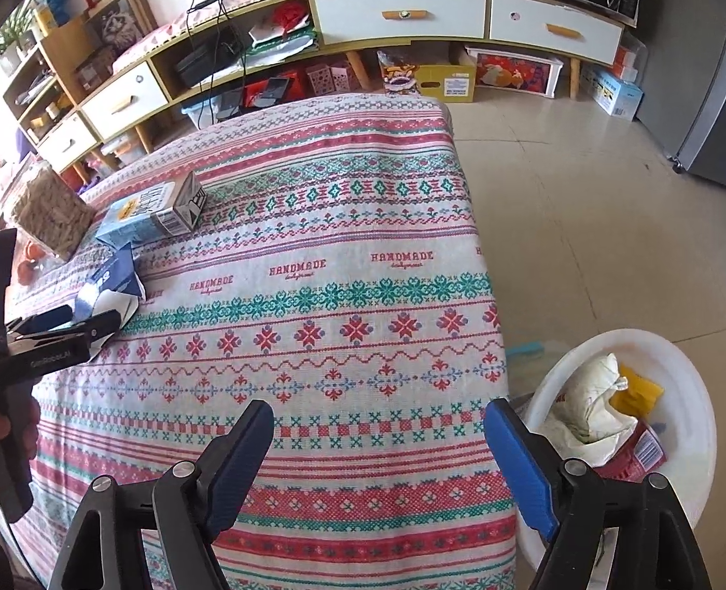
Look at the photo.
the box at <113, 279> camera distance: 22 cm.
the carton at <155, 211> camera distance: 22 cm.
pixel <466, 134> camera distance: 75 cm.
